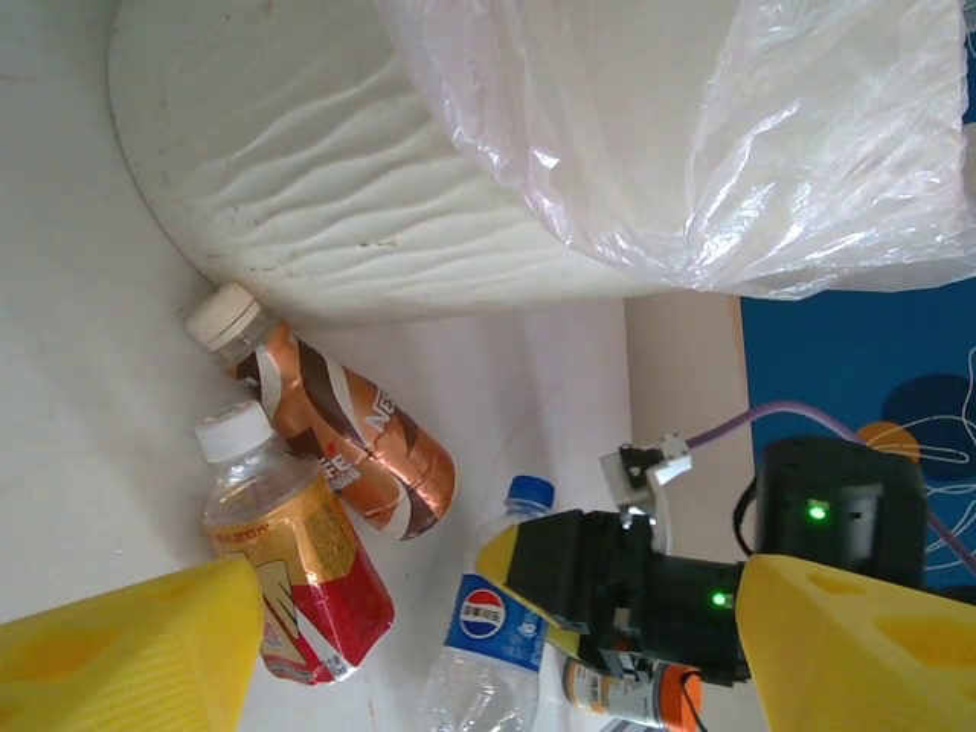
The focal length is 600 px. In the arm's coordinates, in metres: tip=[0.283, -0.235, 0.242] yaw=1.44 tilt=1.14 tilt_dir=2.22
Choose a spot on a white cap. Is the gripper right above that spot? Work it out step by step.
White cap: pixel (238, 427)
Where the gripper would land: left of the picture
Offset right in the picture ≈ 0.074 m
Offset up in the picture ≈ 0.050 m
Picture right, in the arm's axes = (cos(yaw), sin(yaw)) = (cos(1.44), sin(1.44)) = (0.130, 0.991)
Picture up, in the arm's axes = (-sin(yaw), cos(yaw)) = (-0.991, 0.130)
Move = offset right × picture right + offset up × picture up = 0.074 × (0.130, 0.991) + 0.050 × (-0.991, 0.130) = (-0.040, 0.080) m
New position = tip + move = (0.283, -0.235) + (-0.040, 0.080) = (0.243, -0.155) m
Distance to move = √((-0.040)² + 0.080²) = 0.089 m
Lined up (within 0.02 m)? 0.089 ≥ 0.02, so no
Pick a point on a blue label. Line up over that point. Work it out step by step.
Blue label: pixel (493, 626)
Where the gripper would land: left of the picture
Offset right in the picture ≈ 0.219 m
Offset up in the picture ≈ -0.050 m
Picture right, in the arm's axes = (cos(yaw), sin(yaw)) = (cos(1.44), sin(1.44)) = (0.130, 0.991)
Picture up, in the arm's axes = (-sin(yaw), cos(yaw)) = (-0.991, 0.130)
Move = offset right × picture right + offset up × picture up = 0.219 × (0.130, 0.991) + (-0.050) × (-0.991, 0.130) = (0.078, 0.211) m
New position = tip + move = (0.283, -0.235) + (0.078, 0.211) = (0.361, -0.024) m
Distance to move = √(0.078² + 0.211²) = 0.225 m
Lined up before moving (within 0.02 m)? 0.225 ≥ 0.02, so no
